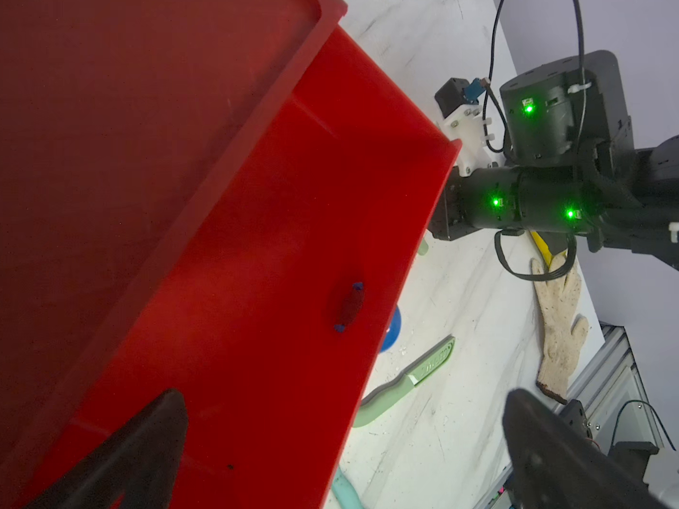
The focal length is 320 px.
[INFO] L/R offset from the gripper to the pale green fruit knife (mm; count left as positive): -42
[INFO] the pale green fruit knife depth along approach from fingertips (mm): 181
